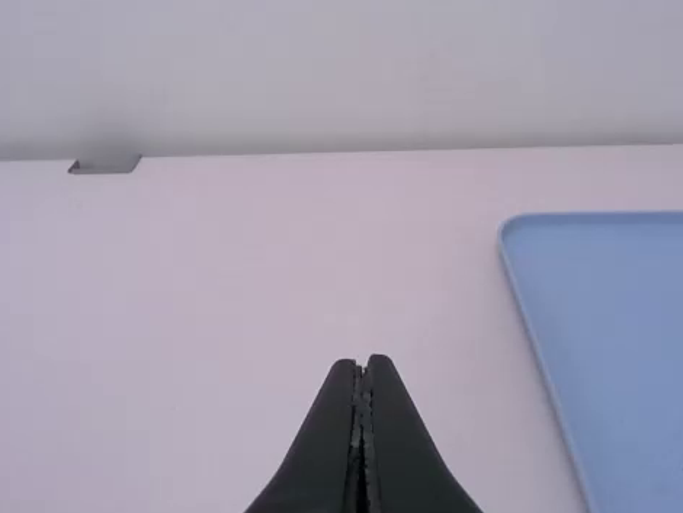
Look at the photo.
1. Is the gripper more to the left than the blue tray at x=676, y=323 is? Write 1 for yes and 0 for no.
1
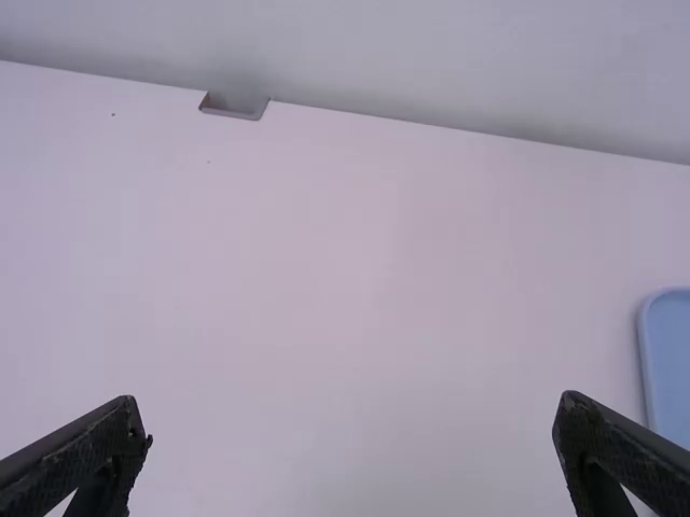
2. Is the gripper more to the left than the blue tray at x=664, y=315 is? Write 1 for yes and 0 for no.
1
